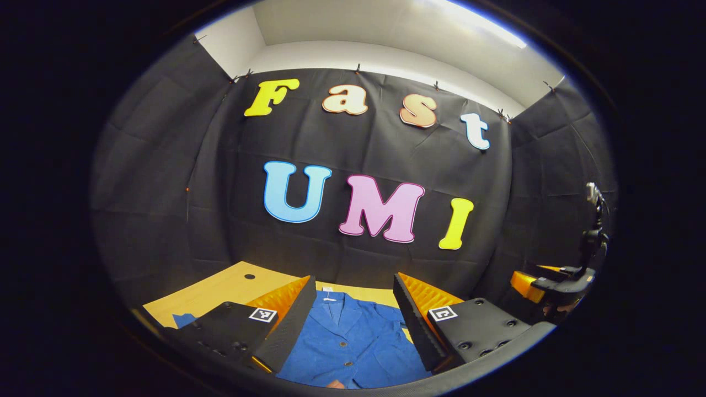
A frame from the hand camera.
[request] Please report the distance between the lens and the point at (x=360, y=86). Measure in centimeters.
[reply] 73.7 cm
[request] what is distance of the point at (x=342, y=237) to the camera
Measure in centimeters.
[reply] 79.9 cm
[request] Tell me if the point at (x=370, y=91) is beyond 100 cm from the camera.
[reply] no
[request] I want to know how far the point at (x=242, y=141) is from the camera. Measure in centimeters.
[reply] 77.5 cm
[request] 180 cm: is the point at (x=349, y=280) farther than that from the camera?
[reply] no
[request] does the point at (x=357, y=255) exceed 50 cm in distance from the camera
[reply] yes
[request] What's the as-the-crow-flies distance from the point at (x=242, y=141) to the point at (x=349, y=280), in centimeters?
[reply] 101.7 cm
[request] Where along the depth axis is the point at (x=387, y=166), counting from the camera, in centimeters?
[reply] 77.0 cm
